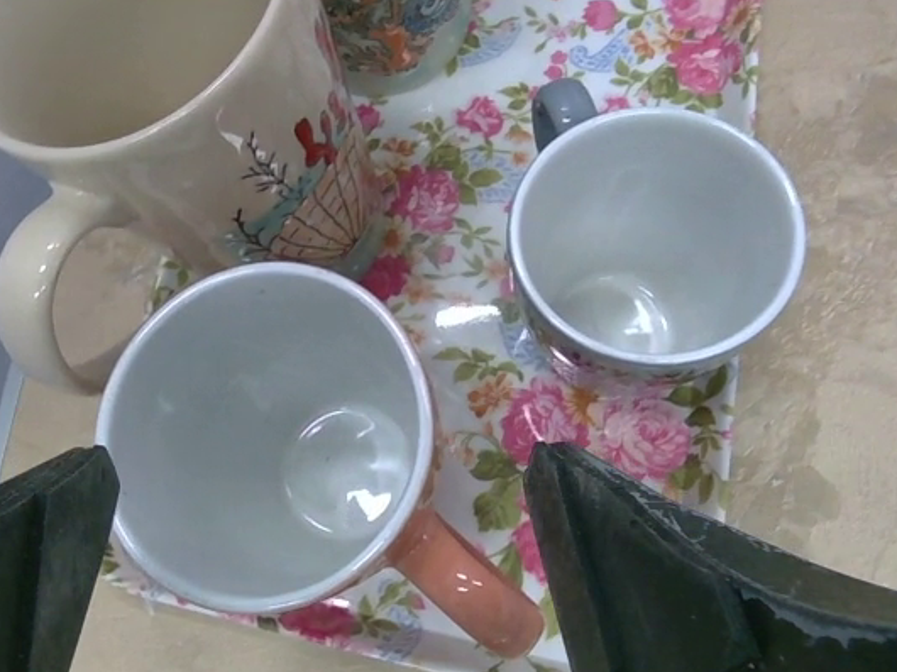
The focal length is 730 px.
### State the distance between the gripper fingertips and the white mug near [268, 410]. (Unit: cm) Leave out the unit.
9.4

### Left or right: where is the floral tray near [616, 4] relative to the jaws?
right

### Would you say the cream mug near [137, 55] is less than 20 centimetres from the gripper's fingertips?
Yes

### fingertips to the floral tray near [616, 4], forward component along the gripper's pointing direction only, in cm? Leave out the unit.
21.8

